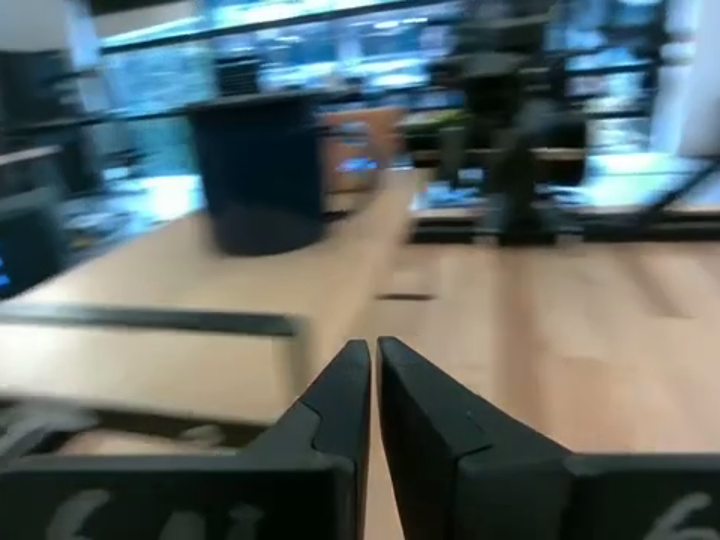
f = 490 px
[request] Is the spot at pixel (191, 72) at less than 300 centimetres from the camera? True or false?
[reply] False
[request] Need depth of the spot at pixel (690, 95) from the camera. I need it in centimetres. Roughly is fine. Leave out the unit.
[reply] 336
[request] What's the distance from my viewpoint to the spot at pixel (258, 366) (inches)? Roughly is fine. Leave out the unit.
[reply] 7
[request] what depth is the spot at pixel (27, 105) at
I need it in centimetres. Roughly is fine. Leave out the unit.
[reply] 312
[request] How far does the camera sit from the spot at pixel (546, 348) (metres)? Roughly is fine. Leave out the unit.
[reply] 0.44
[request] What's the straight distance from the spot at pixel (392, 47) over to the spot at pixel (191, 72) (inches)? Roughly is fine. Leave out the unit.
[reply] 69
